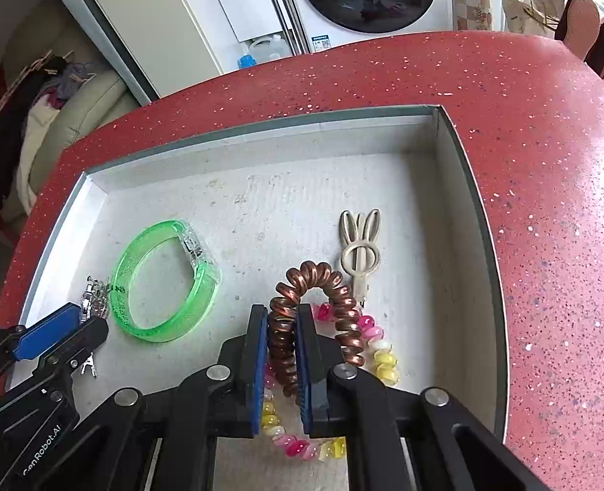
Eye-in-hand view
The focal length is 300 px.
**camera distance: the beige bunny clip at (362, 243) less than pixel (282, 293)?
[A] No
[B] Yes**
[A]

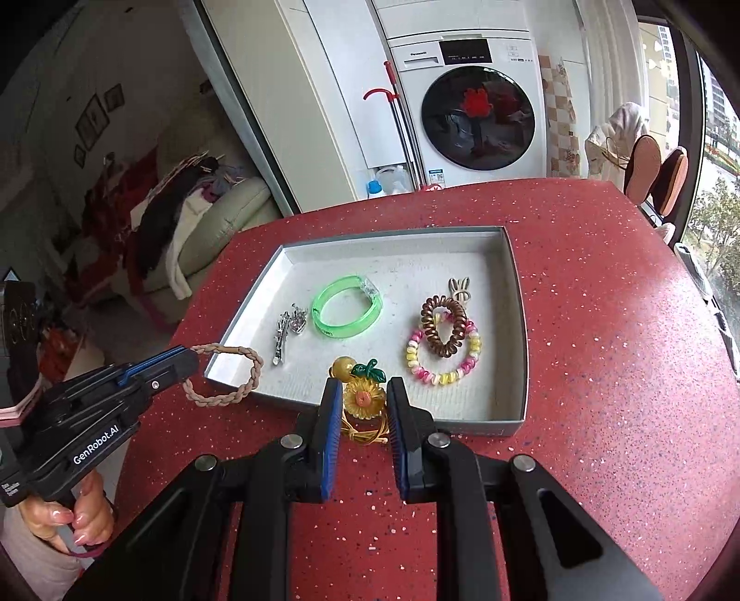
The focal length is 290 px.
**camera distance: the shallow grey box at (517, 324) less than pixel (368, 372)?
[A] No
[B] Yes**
[A]

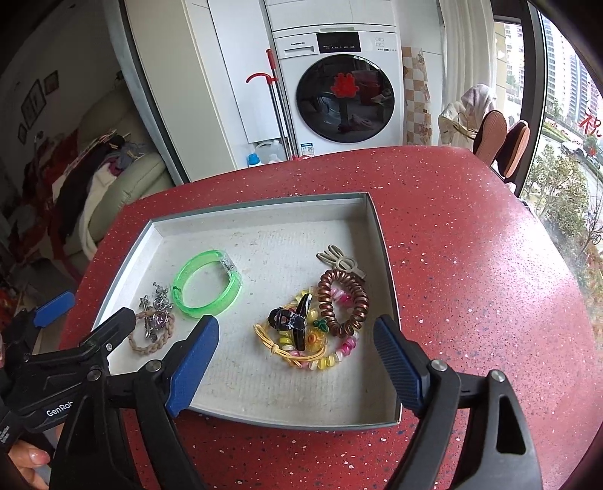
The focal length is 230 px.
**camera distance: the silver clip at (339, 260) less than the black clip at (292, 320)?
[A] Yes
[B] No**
[B]

